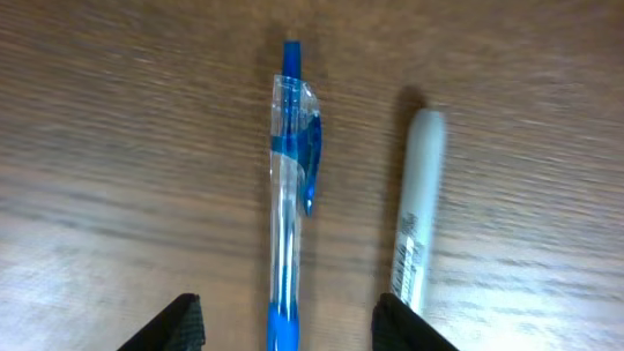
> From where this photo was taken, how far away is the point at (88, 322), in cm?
I'd estimate 14.0 cm.
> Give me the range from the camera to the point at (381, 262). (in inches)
The point at (381, 262) sits about 5.5 in away.
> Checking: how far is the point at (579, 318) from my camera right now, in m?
The depth is 0.152 m.
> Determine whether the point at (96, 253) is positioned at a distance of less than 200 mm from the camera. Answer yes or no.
Yes.
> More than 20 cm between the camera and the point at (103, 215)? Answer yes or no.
No.
